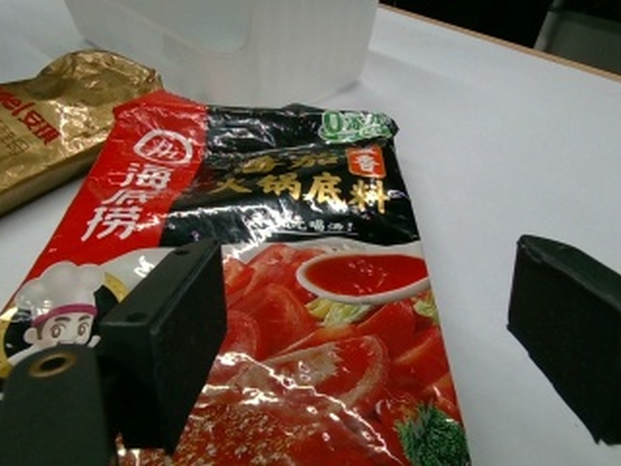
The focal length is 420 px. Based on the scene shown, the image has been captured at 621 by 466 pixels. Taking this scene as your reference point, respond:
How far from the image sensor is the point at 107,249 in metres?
0.145

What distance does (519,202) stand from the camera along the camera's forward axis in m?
0.226

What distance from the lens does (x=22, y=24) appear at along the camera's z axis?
379 millimetres

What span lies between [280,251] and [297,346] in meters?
0.046

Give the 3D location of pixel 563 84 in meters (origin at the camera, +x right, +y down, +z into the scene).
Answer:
(0.209, -0.122, 0.335)

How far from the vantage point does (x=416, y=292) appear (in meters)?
0.142

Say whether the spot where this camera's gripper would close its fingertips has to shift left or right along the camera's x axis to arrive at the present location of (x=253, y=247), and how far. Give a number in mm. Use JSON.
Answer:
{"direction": "left", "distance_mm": 35}

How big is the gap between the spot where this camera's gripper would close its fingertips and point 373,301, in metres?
0.029

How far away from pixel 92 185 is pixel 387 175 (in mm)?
126

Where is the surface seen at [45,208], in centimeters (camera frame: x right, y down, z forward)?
(-12.9, -1.2, 21.2)

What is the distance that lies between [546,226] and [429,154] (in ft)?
0.262

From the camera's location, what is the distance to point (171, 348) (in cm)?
6.8

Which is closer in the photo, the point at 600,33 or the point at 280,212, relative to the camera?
the point at 280,212

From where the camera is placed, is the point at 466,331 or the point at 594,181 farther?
the point at 594,181

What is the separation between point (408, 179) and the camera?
0.780 feet

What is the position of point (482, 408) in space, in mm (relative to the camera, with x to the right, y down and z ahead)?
(60, 62, 145)

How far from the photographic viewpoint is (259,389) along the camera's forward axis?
0.105 meters

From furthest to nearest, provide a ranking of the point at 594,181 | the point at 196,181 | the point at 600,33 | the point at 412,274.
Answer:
1. the point at 600,33
2. the point at 594,181
3. the point at 196,181
4. the point at 412,274

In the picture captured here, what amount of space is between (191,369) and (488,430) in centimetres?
11.2

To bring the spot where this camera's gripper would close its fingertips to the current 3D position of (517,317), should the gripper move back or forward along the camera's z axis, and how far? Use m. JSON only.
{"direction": "back", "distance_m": 0.020}

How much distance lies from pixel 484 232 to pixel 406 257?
74mm

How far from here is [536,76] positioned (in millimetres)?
343

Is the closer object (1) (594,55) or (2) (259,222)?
(2) (259,222)

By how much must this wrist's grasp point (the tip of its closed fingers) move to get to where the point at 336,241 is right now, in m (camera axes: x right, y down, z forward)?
(-0.004, -0.003, 0.046)

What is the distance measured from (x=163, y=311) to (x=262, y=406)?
0.046m

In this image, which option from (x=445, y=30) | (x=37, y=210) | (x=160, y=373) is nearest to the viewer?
(x=160, y=373)

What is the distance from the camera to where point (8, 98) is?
0.229m
